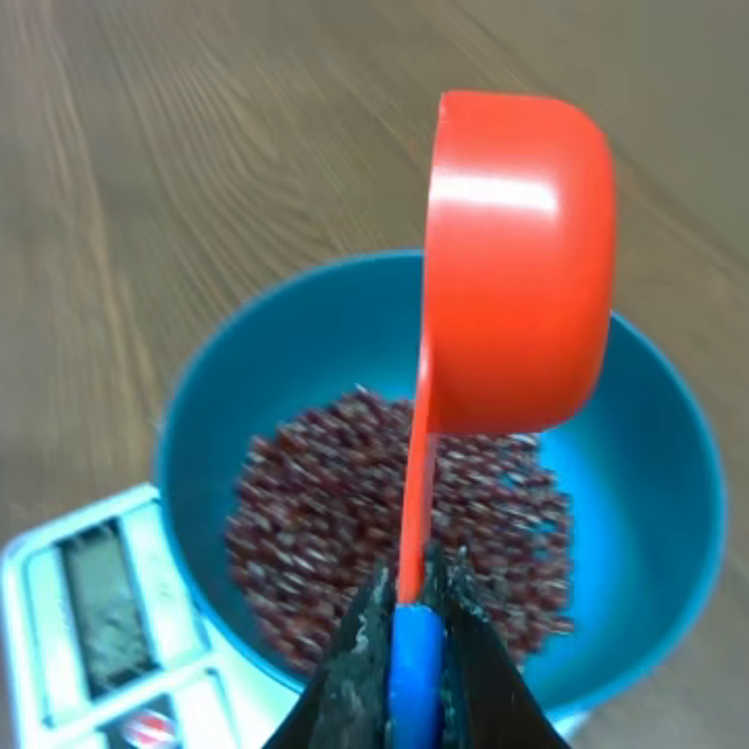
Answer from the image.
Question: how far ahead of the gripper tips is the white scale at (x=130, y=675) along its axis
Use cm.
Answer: Estimated 9.2 centimeters.

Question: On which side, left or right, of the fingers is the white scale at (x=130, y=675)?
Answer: I'd say left.

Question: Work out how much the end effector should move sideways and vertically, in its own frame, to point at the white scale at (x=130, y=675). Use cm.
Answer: The sideways and vertical offset from the gripper's axis to the white scale at (x=130, y=675) is 10.4 centimeters to the left and 11.7 centimeters down.

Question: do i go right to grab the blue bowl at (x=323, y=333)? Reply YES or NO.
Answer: NO

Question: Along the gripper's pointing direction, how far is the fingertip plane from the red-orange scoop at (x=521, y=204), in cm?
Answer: About 2.9 centimeters, forward only.

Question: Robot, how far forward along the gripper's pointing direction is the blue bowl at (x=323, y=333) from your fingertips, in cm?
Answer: About 17.0 centimeters.

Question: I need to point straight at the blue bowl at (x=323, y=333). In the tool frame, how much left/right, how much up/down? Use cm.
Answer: To center the blue bowl at (x=323, y=333) on the tool axis, the gripper moves 4.4 centimeters to the left and 2.3 centimeters down.

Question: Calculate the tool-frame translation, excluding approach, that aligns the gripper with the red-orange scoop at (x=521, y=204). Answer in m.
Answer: Shift 0.013 meters to the right and 0.052 meters up.

